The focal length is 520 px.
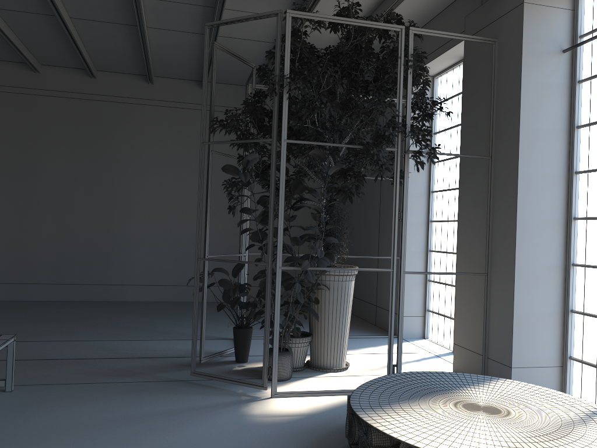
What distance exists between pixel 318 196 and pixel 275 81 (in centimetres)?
109

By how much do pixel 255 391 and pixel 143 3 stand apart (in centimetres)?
504

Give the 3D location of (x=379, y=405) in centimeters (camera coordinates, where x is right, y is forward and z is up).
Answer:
(52, 332, -116)

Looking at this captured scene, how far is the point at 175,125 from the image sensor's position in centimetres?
1003

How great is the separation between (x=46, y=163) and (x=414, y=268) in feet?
22.5

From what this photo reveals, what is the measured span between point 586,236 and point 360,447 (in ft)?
9.49

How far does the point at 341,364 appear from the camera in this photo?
5498mm

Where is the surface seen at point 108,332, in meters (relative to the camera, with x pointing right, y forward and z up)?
(-2.56, 6.98, -1.46)

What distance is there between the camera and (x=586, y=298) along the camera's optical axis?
457 cm

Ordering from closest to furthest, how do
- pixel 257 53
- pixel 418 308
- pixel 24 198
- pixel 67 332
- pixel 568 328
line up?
1. pixel 568 328
2. pixel 67 332
3. pixel 418 308
4. pixel 257 53
5. pixel 24 198

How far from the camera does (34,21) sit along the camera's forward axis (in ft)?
24.4

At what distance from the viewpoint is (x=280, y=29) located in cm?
456

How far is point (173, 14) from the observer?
701cm

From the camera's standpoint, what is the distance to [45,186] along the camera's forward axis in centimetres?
949

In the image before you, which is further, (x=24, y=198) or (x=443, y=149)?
(x=24, y=198)

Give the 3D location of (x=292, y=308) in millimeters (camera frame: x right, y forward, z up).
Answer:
(-58, 4912, -800)

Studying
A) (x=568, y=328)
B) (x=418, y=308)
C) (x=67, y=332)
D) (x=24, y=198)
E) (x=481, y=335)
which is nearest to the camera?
(x=568, y=328)

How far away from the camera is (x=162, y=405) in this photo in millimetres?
4210

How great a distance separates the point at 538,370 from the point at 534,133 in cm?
216

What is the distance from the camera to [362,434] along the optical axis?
3.13m

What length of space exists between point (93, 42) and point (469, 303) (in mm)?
6856

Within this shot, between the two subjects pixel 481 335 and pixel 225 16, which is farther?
pixel 225 16

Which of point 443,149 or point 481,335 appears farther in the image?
point 443,149
